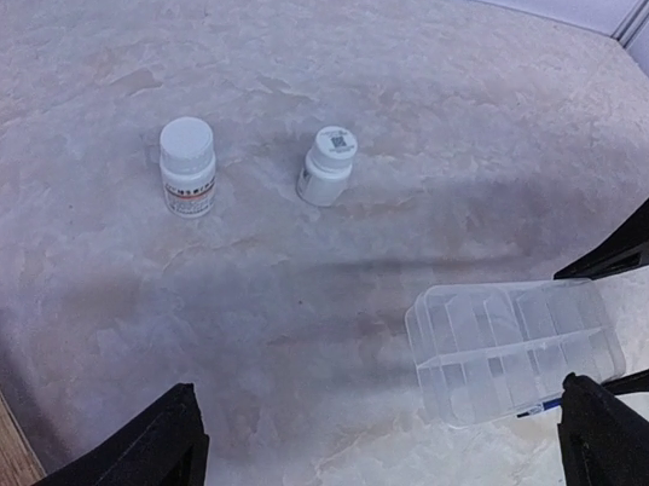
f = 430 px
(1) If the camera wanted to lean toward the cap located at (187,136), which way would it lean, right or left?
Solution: Left
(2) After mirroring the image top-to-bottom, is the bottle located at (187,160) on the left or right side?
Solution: Left
